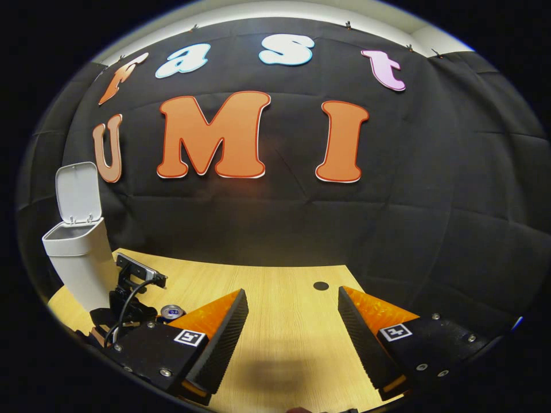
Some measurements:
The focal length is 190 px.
<question>Along the viewing direction, how far away is the spot at (x=415, y=276)?</question>
<answer>64.2 cm.</answer>
<question>Is the spot at (x=156, y=157) less than 30 cm out from the lens?</question>
<answer>No.</answer>
<question>Tell me the distance from the viewpoint to the spot at (x=254, y=112).</question>
<answer>47.5 cm.</answer>
<question>Estimate depth: the spot at (x=295, y=114).</question>
<answer>48.8 cm.</answer>
<question>The spot at (x=296, y=292) is how far from the camera?</question>
<answer>52.7 cm.</answer>
<question>Can you tell if the spot at (x=159, y=143) is more than 30 cm away from the camera?</question>
<answer>Yes.</answer>
<question>What's the camera depth reading for the spot at (x=166, y=234)?</question>
<answer>59.8 cm.</answer>
<question>Between the spot at (x=159, y=143) and the spot at (x=295, y=114), what's the distance?</question>
<answer>45.2 cm.</answer>
